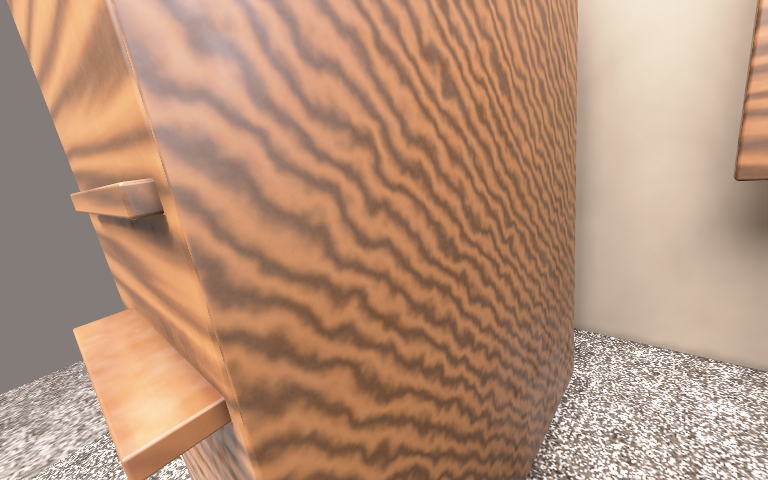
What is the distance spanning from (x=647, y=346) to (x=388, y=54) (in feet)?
4.88

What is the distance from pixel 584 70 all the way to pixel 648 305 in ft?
2.93

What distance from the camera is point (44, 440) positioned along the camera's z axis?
122.5cm

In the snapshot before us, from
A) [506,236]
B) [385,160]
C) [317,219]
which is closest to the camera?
[317,219]

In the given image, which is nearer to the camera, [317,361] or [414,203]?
[317,361]

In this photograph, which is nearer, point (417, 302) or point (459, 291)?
point (417, 302)

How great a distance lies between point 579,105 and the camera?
1.18 m

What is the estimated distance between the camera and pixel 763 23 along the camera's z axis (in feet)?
2.16

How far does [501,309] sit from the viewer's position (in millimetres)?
635

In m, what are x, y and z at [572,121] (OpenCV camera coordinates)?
(0.530, -0.333, 0.914)

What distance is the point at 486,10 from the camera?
503 mm

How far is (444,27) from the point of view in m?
0.42

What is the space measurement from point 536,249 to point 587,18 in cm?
90.3

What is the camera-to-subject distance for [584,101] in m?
1.17

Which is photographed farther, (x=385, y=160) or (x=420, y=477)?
(x=420, y=477)

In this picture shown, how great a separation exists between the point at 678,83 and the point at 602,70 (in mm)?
218

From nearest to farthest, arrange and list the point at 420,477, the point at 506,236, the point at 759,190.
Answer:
the point at 420,477, the point at 506,236, the point at 759,190

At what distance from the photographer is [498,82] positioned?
1.812 ft

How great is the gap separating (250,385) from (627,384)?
129.3cm

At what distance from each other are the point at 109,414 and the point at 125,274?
24.2 cm

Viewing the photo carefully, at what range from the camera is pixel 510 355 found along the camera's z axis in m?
0.69

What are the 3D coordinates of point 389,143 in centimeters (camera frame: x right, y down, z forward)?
(0.6, -10.8, 36.3)

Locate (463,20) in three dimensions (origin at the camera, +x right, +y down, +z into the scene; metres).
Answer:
(0.112, -0.309, 0.457)
